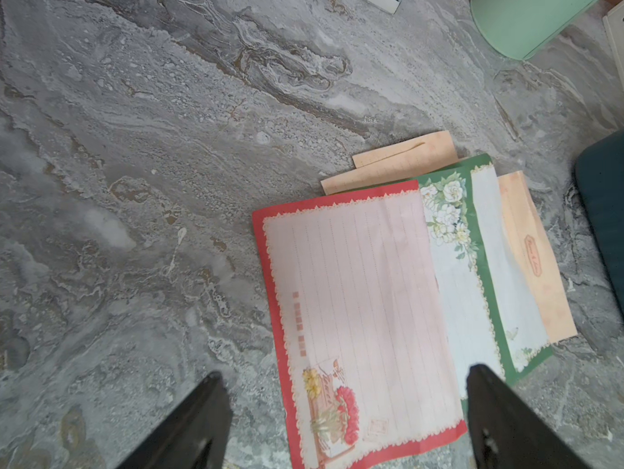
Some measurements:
What's the vertical misalignment between the gripper heading and the stationery paper sheet seen at (372,407), seen in the wrist cam?
0.123 m down.

Looking at this frame, should the TCP go left to align with the stationery paper sheet seen at (372,407)? Return a boolean.
False

How far is the stationery paper sheet seen at (372,407) from me, looking through this camera?
0.211 m.

